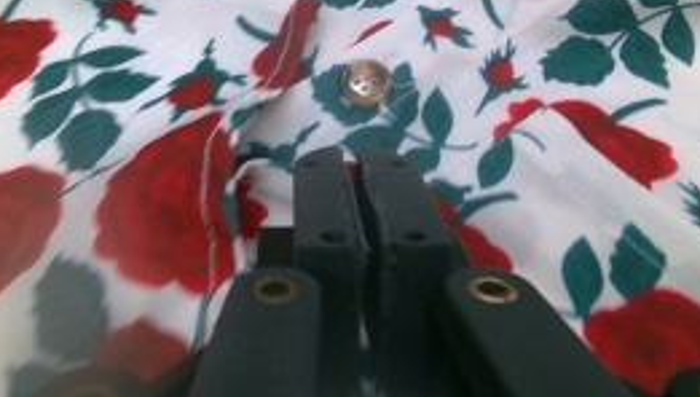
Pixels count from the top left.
Give an estimate of the distance between the button at column 366, row 81 and the point at column 446, row 103.
a) 0.020 m
b) 0.010 m
c) 0.002 m
d) 0.005 m
=> a)
Range to the button at column 366, row 81?
a) 0.212 m
b) 0.146 m
=> b)
What's the distance to the point at column 572, row 159 from the camera position?
a) 0.255 m
b) 0.138 m
c) 0.075 m
=> b)
From the viewpoint of this shot, is the point at column 446, row 103 under 0.3 m away?
a) Yes
b) No
=> a)
